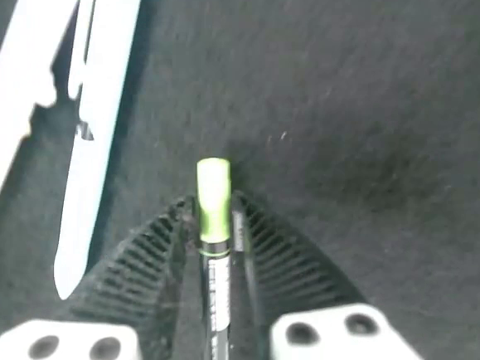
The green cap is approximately 1 cm in width.
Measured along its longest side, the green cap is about 3 cm.
